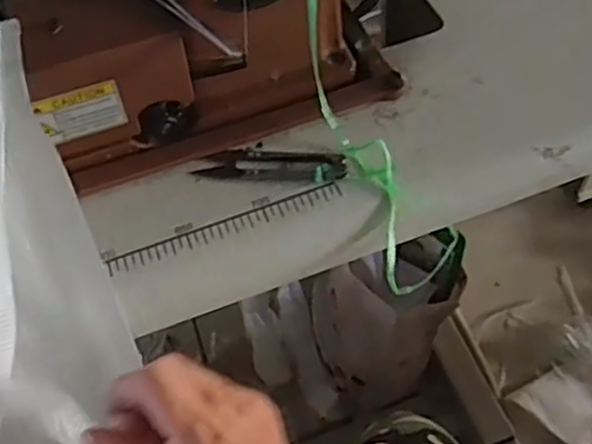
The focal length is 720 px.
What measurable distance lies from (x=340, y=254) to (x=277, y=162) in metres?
0.073

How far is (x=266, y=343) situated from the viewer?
113.7cm

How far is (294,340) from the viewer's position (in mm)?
1156

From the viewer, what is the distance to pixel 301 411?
111.8 cm

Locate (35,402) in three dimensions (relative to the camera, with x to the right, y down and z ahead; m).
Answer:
(-0.153, 0.105, 0.424)

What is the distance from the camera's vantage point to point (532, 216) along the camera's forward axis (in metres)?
1.411

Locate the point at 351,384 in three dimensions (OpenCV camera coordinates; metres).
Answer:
(0.077, 0.232, 1.062)

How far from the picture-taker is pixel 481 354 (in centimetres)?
114.6

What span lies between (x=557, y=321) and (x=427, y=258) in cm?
35.0

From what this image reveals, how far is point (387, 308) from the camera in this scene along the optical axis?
93.6 cm

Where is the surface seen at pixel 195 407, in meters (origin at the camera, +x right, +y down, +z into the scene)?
(-0.044, 0.080, 0.318)

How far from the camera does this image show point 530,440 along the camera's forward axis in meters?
1.056

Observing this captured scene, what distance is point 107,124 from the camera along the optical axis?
456mm

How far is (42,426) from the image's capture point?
423 mm
